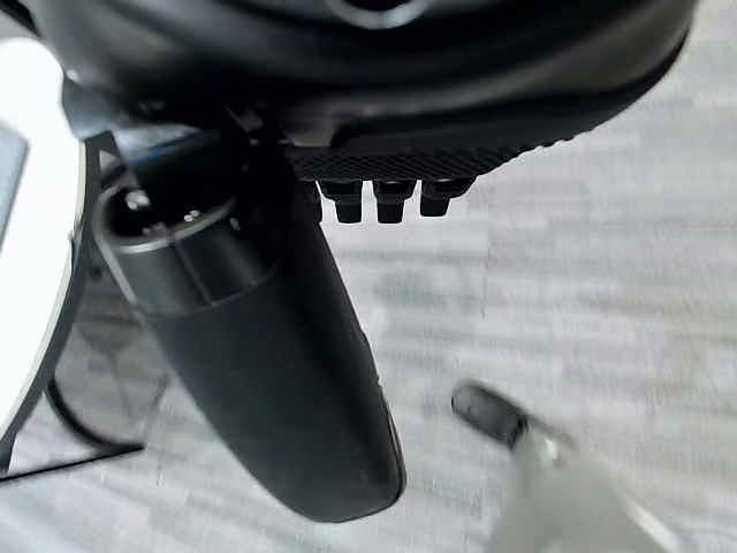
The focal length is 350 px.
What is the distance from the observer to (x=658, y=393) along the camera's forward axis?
1.755 ft

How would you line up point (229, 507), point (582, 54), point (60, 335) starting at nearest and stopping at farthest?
1. point (582, 54)
2. point (60, 335)
3. point (229, 507)

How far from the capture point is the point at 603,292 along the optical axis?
1.918 feet

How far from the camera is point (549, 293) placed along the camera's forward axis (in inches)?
23.96

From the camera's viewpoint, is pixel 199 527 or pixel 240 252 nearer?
pixel 240 252

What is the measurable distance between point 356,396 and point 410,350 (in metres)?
0.591

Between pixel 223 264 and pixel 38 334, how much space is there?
56.2 cm

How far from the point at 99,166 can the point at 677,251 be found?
95.1 centimetres

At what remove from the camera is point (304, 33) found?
4.8 cm

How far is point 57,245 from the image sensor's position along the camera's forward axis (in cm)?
46.8

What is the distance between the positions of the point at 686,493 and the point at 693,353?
0.207m

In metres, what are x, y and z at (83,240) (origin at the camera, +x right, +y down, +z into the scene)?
(-0.411, -0.068, 0.502)

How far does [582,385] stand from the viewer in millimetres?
566

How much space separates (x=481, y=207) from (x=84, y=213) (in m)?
0.666

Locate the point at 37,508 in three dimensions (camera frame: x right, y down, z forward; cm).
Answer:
(-84.2, 56.8, 86.5)

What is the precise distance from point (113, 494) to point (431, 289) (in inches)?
34.24

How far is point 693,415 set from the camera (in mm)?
516

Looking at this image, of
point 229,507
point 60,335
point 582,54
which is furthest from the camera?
point 229,507

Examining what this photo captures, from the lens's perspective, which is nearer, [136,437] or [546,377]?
[546,377]

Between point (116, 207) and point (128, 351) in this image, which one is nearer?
point (116, 207)

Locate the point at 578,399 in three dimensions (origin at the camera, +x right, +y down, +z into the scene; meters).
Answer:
(0.345, 0.183, 0.564)

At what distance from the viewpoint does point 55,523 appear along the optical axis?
83.7cm

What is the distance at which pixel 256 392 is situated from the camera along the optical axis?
0.073m
